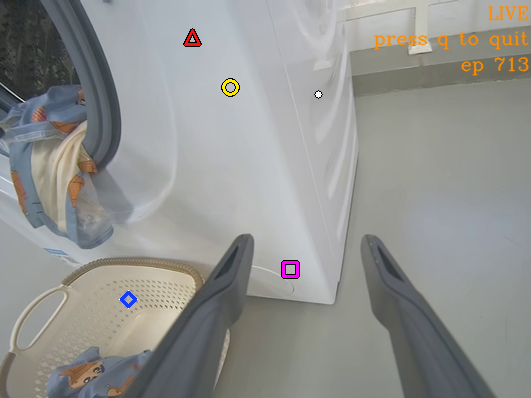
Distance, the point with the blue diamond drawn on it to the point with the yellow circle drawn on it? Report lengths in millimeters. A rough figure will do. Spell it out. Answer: Four hundred eighty-two millimetres
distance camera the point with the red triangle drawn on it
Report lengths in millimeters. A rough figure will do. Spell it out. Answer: One hundred seventy-four millimetres
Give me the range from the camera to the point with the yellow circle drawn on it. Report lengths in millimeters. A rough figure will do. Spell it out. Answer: One hundred ninety-one millimetres
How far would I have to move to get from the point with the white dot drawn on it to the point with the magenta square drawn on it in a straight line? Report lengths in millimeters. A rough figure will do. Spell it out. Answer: Two hundred twenty millimetres
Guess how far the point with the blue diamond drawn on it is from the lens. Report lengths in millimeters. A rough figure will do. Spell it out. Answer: Five hundred twenty-nine millimetres
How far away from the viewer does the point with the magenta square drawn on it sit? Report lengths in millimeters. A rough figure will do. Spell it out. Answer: Three hundred fifty-seven millimetres
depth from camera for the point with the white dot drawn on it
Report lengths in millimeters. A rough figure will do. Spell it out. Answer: Three hundred nine millimetres
